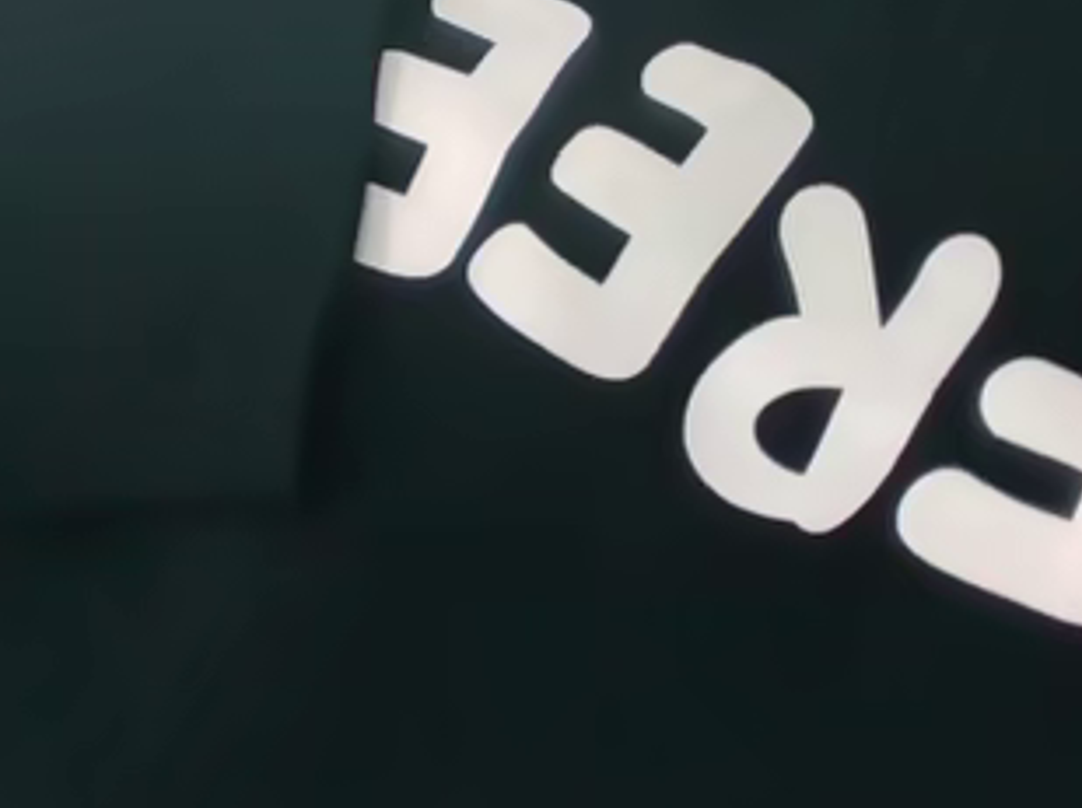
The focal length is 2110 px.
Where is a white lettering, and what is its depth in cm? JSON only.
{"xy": [807, 327], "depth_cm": 30.2}
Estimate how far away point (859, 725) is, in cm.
27.4
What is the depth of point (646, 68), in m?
0.330
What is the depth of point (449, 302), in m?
0.320
